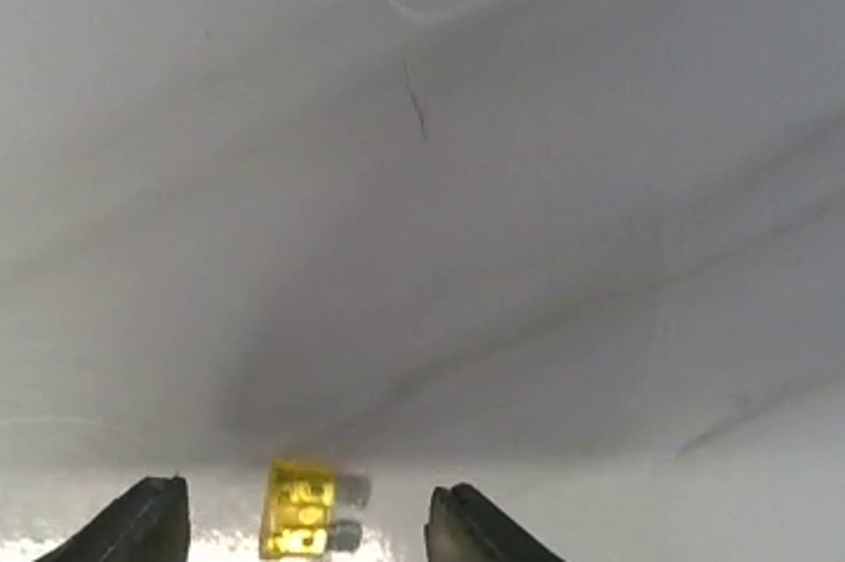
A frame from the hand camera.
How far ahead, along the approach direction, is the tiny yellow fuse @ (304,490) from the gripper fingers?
Around 12 millimeters
